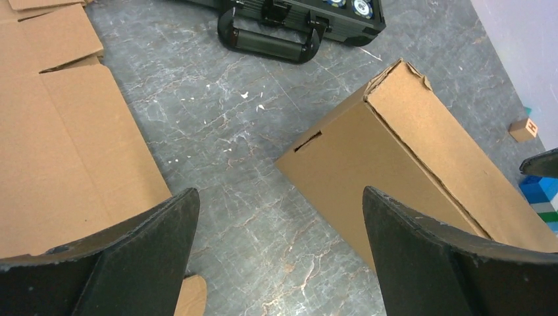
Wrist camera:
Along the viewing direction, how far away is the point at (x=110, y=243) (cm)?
8.0
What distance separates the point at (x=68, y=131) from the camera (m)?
0.261
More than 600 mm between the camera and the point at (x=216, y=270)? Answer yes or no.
no
